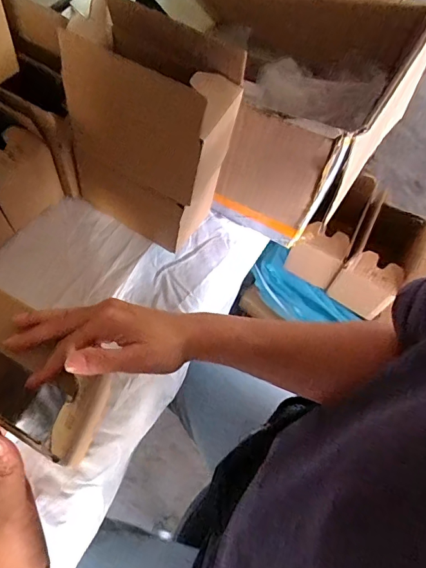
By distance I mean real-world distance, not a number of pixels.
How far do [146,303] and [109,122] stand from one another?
9.71 inches

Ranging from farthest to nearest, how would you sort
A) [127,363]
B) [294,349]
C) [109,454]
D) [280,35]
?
[280,35] → [109,454] → [294,349] → [127,363]

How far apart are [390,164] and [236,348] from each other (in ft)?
5.008

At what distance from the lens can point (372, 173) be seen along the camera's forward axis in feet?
5.405

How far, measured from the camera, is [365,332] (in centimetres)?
39.0

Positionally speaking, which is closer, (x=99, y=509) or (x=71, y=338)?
(x=71, y=338)

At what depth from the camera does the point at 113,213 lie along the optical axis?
596 millimetres

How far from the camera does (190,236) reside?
62.9 centimetres

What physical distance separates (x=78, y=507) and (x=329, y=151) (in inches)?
20.45

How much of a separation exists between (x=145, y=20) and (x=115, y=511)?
38.70 inches

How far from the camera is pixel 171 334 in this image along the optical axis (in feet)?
1.147

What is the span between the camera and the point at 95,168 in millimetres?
520

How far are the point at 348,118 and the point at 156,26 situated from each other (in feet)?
1.155

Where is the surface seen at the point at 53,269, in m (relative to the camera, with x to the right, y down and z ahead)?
(-0.247, -0.023, 0.607)

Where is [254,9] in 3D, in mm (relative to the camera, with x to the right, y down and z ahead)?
(68, -484, 719)

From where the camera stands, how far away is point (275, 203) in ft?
1.887

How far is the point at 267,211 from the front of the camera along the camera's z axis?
597 millimetres

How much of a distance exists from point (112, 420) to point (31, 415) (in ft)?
0.311

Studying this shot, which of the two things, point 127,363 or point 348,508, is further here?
point 127,363

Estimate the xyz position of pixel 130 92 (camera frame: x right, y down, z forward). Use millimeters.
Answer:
(-83, -189, 389)

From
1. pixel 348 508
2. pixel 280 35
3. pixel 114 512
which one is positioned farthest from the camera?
pixel 114 512

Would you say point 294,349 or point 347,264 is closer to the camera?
point 294,349

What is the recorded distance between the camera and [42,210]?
1.936 feet
